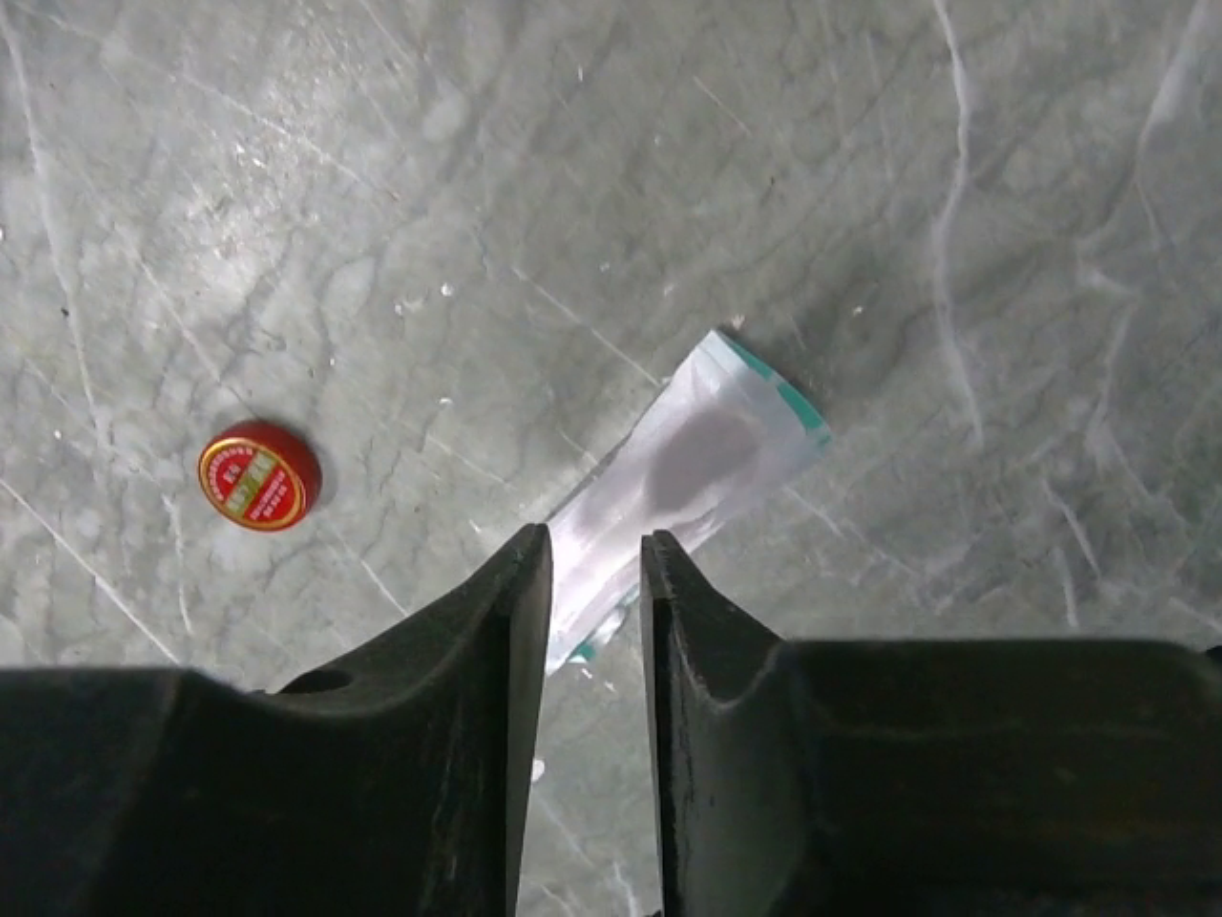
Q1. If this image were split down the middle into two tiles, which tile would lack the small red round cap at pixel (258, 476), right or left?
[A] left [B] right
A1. B

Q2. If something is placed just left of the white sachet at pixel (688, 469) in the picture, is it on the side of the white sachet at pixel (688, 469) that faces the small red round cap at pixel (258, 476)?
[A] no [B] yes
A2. B

